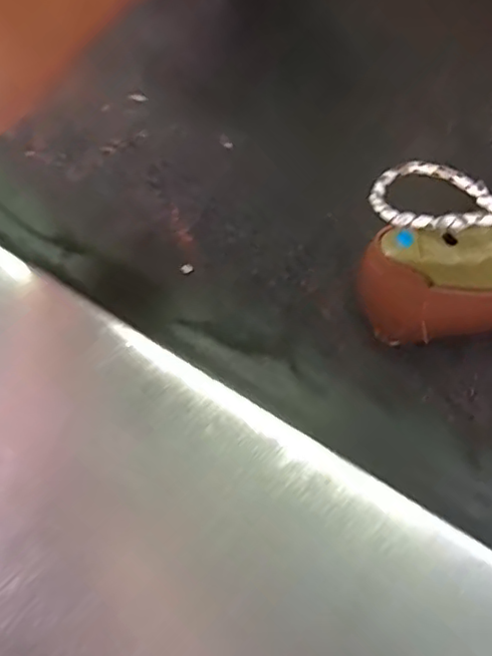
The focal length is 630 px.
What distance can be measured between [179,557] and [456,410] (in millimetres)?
166

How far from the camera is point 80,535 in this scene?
1.027ft

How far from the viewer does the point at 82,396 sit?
1.103 feet

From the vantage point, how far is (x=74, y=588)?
303 mm

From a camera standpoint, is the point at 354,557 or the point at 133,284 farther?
the point at 133,284

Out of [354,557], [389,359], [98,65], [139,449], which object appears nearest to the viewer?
[354,557]

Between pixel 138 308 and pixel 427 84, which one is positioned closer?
pixel 138 308

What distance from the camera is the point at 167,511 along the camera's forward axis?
12.23 inches

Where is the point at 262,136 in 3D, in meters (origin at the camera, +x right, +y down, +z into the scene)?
(0.013, -0.132, 0.441)

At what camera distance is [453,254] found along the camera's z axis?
30.7cm

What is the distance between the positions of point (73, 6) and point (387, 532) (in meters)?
0.296

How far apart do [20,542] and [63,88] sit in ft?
0.992

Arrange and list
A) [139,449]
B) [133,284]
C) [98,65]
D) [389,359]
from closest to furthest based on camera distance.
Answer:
[139,449]
[389,359]
[133,284]
[98,65]

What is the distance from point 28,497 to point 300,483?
0.131 metres

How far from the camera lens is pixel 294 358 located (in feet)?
1.230

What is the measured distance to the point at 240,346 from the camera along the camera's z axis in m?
0.382

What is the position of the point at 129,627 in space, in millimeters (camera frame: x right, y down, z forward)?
(-51, 134, 293)

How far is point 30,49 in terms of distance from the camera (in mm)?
310

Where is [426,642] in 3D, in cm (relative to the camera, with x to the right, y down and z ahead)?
(8.0, 13.9, 27.1)

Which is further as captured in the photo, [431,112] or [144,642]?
[431,112]

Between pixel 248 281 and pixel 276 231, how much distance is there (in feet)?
0.133

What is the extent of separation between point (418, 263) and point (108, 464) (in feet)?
0.599

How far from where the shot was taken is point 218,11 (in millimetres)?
487
